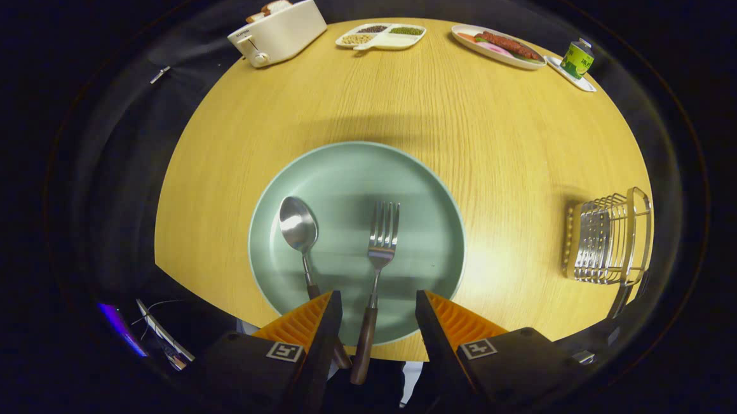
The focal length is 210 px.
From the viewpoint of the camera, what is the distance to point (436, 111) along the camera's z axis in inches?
8.62

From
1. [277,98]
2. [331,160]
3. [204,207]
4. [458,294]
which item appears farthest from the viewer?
[277,98]

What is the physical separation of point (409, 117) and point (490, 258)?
20.0 cm

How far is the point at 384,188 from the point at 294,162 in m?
0.09

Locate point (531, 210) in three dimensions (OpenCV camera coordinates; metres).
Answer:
(0.174, 0.002, 0.173)

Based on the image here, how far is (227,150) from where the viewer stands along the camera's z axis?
0.26 m

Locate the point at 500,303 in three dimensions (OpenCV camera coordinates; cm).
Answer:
(13.3, 11.2, 15.8)

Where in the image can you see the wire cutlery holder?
(609, 238)

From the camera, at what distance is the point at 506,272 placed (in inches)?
6.52

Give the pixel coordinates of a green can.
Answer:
(577,59)

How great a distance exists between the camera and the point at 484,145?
7.80 inches

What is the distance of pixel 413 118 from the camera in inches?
8.72

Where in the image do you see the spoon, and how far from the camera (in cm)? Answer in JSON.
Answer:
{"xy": [299, 228], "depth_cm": 19.9}

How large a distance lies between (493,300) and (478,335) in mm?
120

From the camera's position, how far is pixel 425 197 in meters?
0.19

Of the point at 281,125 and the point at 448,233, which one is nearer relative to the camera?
the point at 448,233

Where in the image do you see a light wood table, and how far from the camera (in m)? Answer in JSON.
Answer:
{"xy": [507, 136], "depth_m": 0.194}

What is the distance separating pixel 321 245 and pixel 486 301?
0.583 feet

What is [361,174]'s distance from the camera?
0.20m

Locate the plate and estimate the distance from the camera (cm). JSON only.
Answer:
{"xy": [425, 186], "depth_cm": 18.7}

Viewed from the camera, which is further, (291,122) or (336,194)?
(291,122)

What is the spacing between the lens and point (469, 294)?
0.17 metres

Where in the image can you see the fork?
(382,244)
